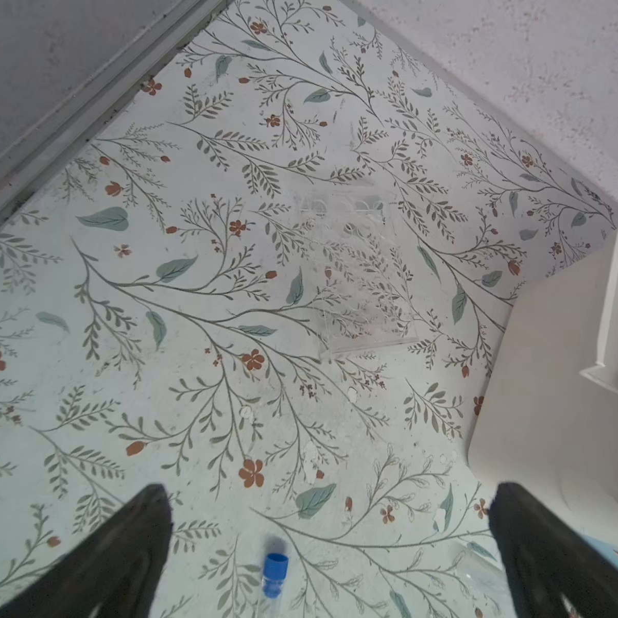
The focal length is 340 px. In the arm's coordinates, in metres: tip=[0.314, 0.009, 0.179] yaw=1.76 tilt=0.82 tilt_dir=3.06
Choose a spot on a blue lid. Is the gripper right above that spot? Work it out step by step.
Blue lid: at (274, 567)
Going straight down, the gripper lands at: (266, 456)
Error right in the image ≈ 0.008 m
Error up in the image ≈ -0.064 m
Image right, in the arm's axes = (cos(yaw), sin(yaw)) = (cos(1.76), sin(1.76)) = (-0.188, 0.982)
Image up, in the arm's axes = (-sin(yaw), cos(yaw)) = (-0.982, -0.188)
Move = error right × image right + error up × image up = 0.008 × (-0.188, 0.982) + (-0.064) × (-0.982, -0.188) = (0.061, 0.020) m
New position = tip + move = (0.314, 0.009) + (0.061, 0.020) = (0.375, 0.029) m
Distance to move = √(0.061² + 0.020²) = 0.064 m
Lined up (within 0.02 m)? 0.064 ≥ 0.02, so no
